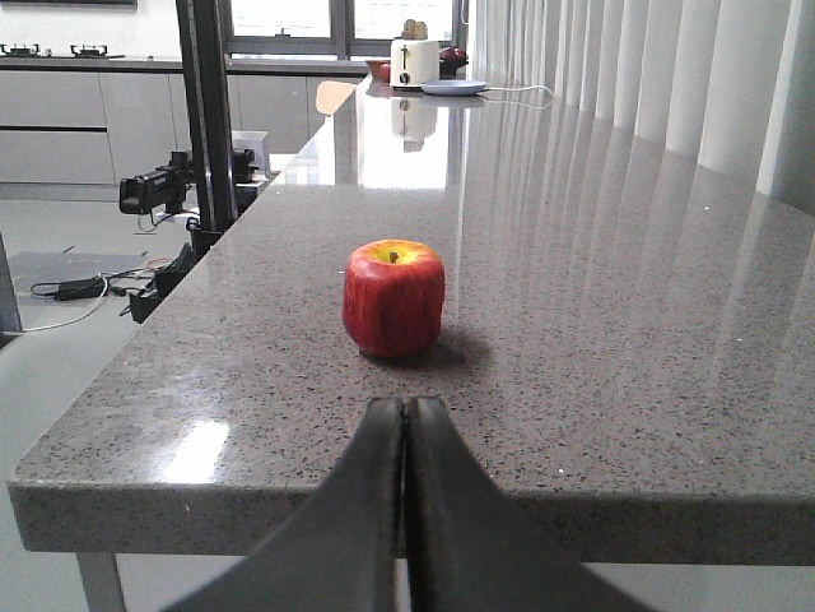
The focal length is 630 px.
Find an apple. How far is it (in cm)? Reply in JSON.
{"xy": [392, 297], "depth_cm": 36.4}
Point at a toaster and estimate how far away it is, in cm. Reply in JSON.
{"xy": [417, 60], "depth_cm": 222.9}
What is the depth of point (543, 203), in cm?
77.0
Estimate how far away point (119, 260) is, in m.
3.13
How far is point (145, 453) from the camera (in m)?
0.30
